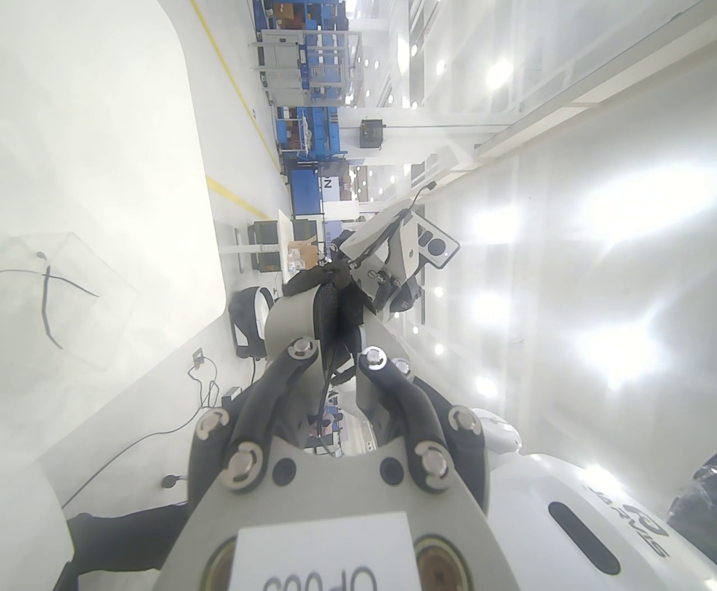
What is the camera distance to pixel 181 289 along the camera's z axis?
45.1 centimetres

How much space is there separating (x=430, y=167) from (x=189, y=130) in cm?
616.0

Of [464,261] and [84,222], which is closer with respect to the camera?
[84,222]

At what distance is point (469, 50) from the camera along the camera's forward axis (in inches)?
172.89

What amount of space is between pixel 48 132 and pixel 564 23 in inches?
222.49

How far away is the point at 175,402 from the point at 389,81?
22.052 ft

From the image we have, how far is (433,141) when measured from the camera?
5.353 m

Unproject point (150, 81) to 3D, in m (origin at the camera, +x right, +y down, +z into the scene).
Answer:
(-0.309, -0.336, 0.396)

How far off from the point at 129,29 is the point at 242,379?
8.495ft

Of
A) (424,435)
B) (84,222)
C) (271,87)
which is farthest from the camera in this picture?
(271,87)

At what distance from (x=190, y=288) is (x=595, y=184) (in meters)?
4.805

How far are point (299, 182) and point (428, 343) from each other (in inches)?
194.00

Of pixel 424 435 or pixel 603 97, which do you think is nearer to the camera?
pixel 424 435

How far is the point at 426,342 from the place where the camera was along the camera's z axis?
20.187 feet

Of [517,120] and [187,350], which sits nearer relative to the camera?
[187,350]

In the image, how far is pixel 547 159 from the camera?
12.522ft

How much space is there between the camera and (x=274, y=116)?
4962 mm

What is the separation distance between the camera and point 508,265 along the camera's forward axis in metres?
4.360

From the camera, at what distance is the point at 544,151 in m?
3.840

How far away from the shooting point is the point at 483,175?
15.788ft

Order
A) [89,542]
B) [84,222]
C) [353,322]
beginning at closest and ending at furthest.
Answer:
[353,322] → [84,222] → [89,542]

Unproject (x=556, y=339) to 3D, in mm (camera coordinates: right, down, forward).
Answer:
(3161, 693, 3729)

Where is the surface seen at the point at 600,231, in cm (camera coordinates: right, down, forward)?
(333.6, -80.5, 326.2)
